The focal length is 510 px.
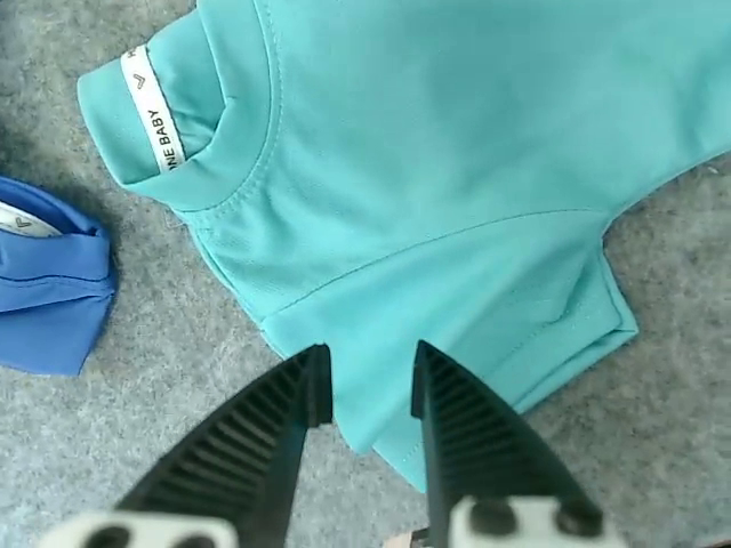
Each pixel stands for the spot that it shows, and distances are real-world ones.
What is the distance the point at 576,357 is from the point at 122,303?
7.62 inches

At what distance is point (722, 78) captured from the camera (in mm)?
187

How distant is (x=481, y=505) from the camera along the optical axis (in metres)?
0.077

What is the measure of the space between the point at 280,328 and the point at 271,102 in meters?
0.089

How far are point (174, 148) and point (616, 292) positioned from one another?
0.178 meters

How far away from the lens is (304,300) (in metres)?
0.209

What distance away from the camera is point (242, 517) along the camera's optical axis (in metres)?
0.080

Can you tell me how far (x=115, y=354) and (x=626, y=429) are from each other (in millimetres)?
223

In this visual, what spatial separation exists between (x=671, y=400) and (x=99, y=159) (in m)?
0.256

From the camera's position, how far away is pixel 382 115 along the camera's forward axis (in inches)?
7.51

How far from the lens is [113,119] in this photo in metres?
0.182

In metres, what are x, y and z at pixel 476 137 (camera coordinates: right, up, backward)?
(0.042, 0.052, -0.193)

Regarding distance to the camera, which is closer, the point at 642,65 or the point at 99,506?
the point at 642,65

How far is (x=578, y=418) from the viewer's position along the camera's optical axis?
0.219 m

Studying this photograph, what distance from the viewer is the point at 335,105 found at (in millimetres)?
191

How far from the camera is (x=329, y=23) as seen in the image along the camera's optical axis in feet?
0.602

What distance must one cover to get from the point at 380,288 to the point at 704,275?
0.127 m

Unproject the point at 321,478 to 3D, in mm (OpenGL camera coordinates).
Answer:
(-19, -91, -231)

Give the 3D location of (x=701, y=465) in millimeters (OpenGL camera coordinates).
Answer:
(143, -80, -219)

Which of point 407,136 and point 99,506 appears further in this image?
point 99,506
